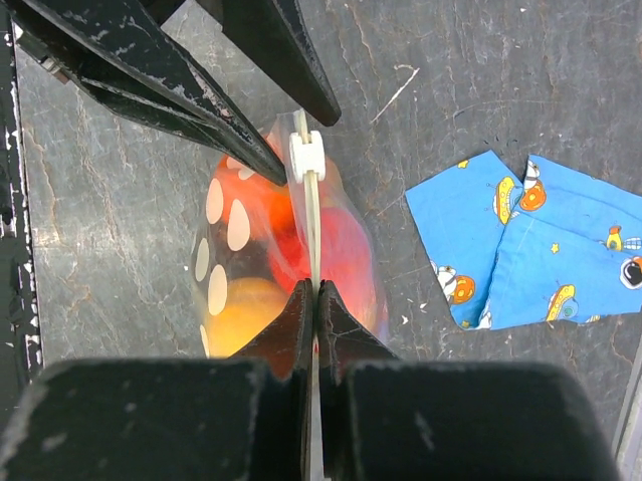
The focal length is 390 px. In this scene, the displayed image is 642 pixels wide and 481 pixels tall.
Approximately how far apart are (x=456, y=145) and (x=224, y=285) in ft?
0.93

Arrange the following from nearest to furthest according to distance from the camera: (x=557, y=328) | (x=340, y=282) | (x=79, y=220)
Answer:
(x=340, y=282) < (x=79, y=220) < (x=557, y=328)

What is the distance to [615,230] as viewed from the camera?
0.46 meters

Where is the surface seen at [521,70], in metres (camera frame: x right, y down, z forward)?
(0.202, -0.171, 0.391)

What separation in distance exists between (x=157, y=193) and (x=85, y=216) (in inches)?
2.43

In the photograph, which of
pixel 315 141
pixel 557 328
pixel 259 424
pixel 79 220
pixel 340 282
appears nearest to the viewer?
pixel 259 424

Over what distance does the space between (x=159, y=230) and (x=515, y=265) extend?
0.37 metres

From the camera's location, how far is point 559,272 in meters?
0.45

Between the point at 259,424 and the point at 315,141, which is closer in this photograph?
the point at 259,424

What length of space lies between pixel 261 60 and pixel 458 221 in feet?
1.01

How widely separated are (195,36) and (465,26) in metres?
0.25

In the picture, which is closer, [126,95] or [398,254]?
[126,95]

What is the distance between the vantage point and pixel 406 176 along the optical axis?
388 millimetres

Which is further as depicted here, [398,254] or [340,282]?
[398,254]

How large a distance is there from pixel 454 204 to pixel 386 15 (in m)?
0.19

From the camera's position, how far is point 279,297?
211 mm

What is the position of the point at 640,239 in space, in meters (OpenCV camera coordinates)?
(0.384, -0.001, 0.467)

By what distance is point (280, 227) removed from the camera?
0.699ft

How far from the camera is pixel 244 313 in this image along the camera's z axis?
215mm

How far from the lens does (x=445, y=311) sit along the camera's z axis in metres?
0.44

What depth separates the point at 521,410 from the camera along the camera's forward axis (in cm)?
3.2

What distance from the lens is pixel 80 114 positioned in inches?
12.30

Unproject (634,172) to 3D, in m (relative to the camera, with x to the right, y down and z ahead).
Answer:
(0.366, -0.080, 0.452)
